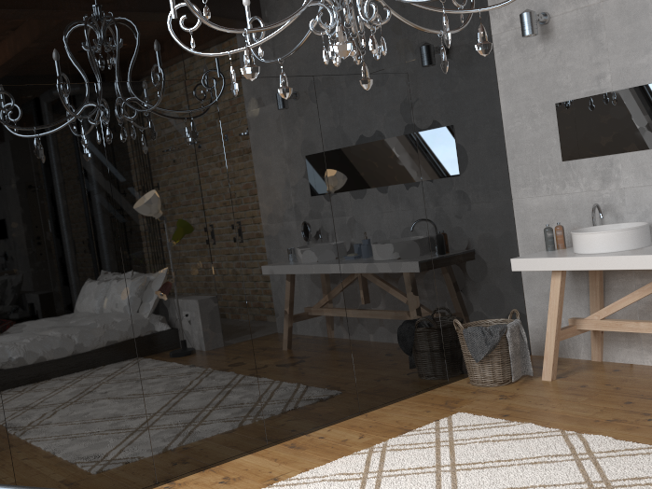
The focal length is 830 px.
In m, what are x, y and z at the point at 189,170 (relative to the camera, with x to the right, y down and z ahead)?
(-0.70, -0.38, 4.25)

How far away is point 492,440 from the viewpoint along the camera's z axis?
13.3ft

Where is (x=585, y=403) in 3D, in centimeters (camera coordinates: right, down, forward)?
(141, 86, 450)

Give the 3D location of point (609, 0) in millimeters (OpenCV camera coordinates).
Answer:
(1691, -1455, 4967)

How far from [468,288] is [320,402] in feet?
4.53

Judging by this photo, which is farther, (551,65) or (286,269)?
(551,65)

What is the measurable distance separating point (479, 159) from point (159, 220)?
2.41m

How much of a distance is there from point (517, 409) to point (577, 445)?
76 cm

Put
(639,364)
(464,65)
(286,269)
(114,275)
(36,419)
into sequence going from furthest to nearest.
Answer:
(464,65) → (639,364) → (286,269) → (114,275) → (36,419)

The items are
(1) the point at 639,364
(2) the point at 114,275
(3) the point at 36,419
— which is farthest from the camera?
(1) the point at 639,364

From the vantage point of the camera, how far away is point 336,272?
4.81 m

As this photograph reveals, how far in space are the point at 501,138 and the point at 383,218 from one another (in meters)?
1.23

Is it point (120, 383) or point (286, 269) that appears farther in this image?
point (286, 269)

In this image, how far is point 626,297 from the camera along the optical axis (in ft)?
15.9

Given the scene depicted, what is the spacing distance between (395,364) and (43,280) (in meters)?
2.22

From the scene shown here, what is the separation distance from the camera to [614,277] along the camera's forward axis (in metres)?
5.22

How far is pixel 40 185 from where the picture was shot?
3.79 metres

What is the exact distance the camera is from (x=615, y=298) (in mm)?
5237

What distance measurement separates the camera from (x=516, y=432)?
13.6 feet

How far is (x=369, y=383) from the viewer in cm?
493

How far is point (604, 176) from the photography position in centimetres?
517

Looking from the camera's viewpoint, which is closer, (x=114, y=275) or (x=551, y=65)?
(x=114, y=275)

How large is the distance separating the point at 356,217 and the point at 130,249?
1451 millimetres
